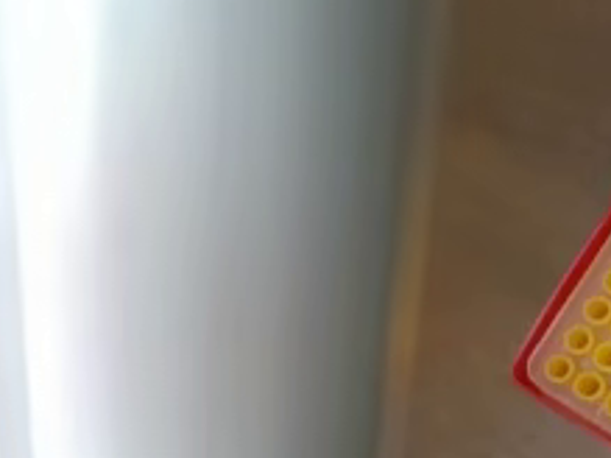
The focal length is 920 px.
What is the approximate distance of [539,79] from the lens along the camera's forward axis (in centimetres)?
35.7

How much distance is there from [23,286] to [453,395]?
0.293 metres

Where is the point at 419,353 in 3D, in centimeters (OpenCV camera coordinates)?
(4.1, 4.6, 34.5)

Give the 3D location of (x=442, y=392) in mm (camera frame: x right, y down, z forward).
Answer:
(48, 59, 334)

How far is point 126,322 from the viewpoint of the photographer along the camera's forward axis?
0.051 metres

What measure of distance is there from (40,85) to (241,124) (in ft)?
0.037

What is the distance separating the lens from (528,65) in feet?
1.185

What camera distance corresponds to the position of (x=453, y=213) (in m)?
0.358

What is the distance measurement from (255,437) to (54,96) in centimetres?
2.3

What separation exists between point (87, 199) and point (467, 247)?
307mm

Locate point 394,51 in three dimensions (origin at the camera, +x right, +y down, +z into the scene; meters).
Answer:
(0.005, -0.010, 0.052)

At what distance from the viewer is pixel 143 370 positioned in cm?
5.2

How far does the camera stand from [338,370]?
55 mm

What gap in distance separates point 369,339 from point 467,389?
0.926ft

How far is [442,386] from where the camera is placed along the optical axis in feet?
1.098

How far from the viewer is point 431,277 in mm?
353

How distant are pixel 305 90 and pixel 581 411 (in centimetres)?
21.4

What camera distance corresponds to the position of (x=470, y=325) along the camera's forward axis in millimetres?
338
